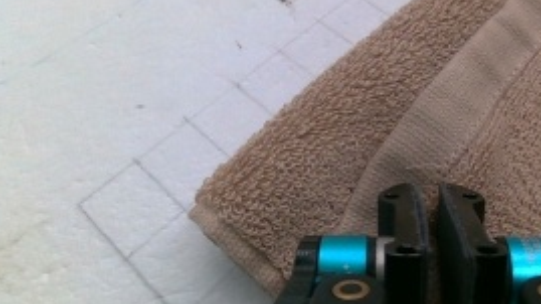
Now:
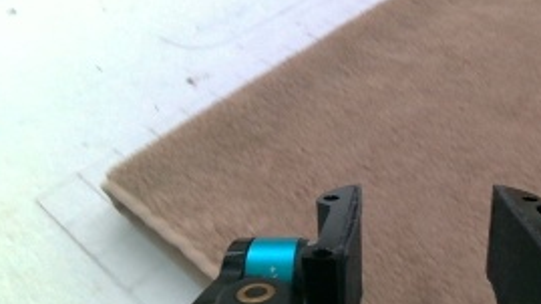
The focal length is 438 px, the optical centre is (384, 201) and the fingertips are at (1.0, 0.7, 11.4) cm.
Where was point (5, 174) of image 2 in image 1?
[26, 154]
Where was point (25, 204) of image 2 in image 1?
[63, 210]
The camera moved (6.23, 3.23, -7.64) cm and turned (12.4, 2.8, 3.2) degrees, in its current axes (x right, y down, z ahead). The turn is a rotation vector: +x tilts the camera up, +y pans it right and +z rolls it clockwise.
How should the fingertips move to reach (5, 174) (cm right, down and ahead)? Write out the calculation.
In image 1: (26, 154)
Lens distortion: small
With the camera's turn undone = (26, 154) rotated by (-12.4, -2.8, -3.2) degrees = (-13, 271)
Disparity in y = 271 − 174 = 97 px
Pixels from centre = 271 − 201 = 70 px
Depth = (focal length × move down − pixels from centre × move ahead) ÷ disparity = (438 × 3.23 − 70 × (-7.64)) ÷ 97 = (1414.74 − (-534.8)) ÷ 97 = 1949.54 ÷ 97 = 20.1 cm
Right of the camera ≈ -17.6 cm
Down from the camera ≈ -1.3 cm
Offset = (right, down, depth) − fingertips = (-17.6, -1.3, 20.1) − (1.0, 0.7, 11.4) = (-18.6, -2.0, 8.7) cm
Is that point where the fingertips would close? no
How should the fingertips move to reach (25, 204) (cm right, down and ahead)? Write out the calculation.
In image 1: (63, 210)
Lens distortion: small
With the camera's turn undone = (63, 210) rotated by (-12.4, -2.8, -3.2) degrees = (21, 329)
Disparity in y = 329 − 204 = 125 px
Pixels from centre = 329 − 201 = 128 px
Depth = (focal length × move down − pixels from centre × move ahead) ÷ disparity = (438 × 3.23 − 128 × (-7.64)) ÷ 125 = (1414.74 − (-977.92)) ÷ 125 = 2392.66 ÷ 125 = 19.1 cm
Right of the camera ≈ -15.9 cm
Down from the camera ≈ 0.1 cm
Offset = (right, down, depth) − fingertips = (-15.9, 0.1, 19.1) − (1.0, 0.7, 11.4) = (-16.9, -0.6, 7.7) cm
Is that point where the fingertips would close? no
